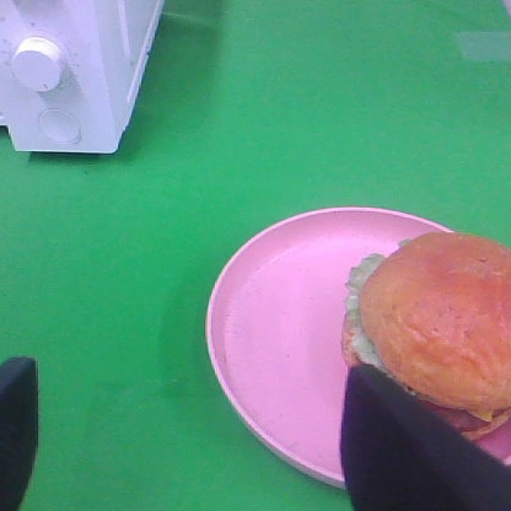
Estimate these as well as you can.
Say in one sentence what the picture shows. The picture shows a burger on a pink plate, with a white object with a knob nearby on a green surface.
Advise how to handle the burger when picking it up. Grip it gently by its sides, keeping it level.
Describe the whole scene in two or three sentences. A burger sits on a pink plate on a green surface. A white box-like object with a round knob stands at the upper left. Dark gripper fingers show at the lower edges of the view.
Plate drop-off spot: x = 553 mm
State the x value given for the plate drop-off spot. 553 mm
Relative to my fingertips, how far to the side is the burger at pixel <460, 322>? Right by 13.3 cm.
Which way, and how far, should the hand shift sideways to be centered on the pink plate at pixel <275, 328>? Right by 5.9 cm.
